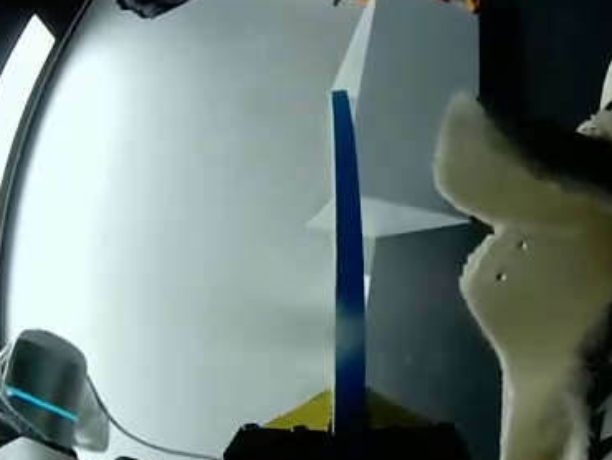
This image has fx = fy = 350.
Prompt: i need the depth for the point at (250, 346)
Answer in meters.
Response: Depth: 1.484 m.

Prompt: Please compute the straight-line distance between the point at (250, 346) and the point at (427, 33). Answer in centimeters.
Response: That's roughly 141.2 cm.

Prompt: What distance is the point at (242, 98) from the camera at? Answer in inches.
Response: 63.2 in from the camera.

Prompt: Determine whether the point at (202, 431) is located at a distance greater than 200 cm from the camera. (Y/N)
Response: N

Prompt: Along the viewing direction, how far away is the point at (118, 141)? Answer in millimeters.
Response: 1523 mm or so.

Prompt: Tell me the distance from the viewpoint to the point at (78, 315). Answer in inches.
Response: It's 55.5 in away.

